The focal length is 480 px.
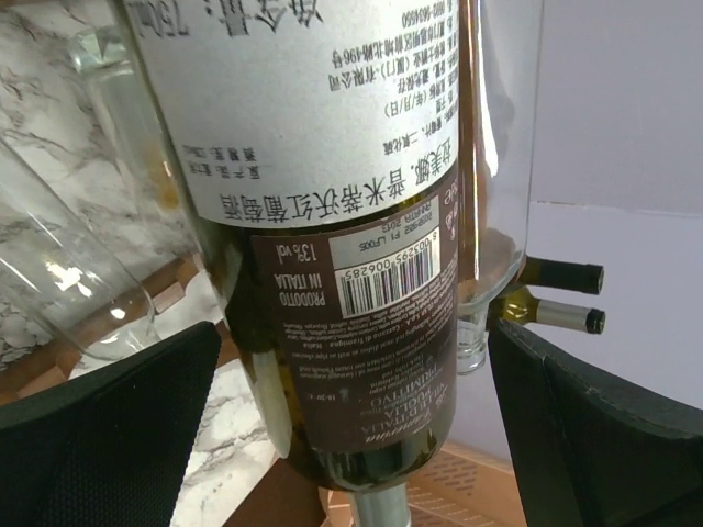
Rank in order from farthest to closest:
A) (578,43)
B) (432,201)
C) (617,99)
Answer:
(617,99)
(578,43)
(432,201)

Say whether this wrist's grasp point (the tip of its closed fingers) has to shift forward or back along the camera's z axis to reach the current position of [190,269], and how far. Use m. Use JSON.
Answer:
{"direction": "forward", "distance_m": 0.237}

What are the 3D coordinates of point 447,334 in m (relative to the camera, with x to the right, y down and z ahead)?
(0.028, 0.021, 0.139)

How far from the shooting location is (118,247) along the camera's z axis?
0.364 metres

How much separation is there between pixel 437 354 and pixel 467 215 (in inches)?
3.01

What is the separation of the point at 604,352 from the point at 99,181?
692mm

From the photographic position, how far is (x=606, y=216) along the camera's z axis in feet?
2.446

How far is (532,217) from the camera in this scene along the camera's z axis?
814 mm

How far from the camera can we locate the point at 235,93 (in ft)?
0.273

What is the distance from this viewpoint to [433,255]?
0.116 metres

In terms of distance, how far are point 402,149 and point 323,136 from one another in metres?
0.017

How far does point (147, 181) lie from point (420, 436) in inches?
11.48

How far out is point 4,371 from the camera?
316mm

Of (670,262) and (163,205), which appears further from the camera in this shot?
(670,262)

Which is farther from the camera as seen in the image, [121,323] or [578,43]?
[578,43]

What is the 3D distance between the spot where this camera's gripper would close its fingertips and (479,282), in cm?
9.1

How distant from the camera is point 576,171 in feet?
2.239

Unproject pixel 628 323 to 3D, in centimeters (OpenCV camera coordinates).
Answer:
(41.8, 9.0, 69.0)

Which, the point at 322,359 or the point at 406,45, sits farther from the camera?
the point at 322,359

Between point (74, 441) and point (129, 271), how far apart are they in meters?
0.323

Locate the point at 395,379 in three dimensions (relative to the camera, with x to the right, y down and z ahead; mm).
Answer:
(12, 32, 129)

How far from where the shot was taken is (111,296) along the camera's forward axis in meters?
0.348

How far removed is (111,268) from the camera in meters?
0.356

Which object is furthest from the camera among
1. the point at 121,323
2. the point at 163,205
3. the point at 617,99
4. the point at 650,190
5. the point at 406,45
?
the point at 650,190

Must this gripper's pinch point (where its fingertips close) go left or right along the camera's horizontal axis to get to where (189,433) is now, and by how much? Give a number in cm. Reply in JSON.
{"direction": "left", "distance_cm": 4.3}

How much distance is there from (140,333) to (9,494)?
29.7 centimetres

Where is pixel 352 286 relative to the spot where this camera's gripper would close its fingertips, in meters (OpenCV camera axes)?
(0.000, -0.016, -0.042)
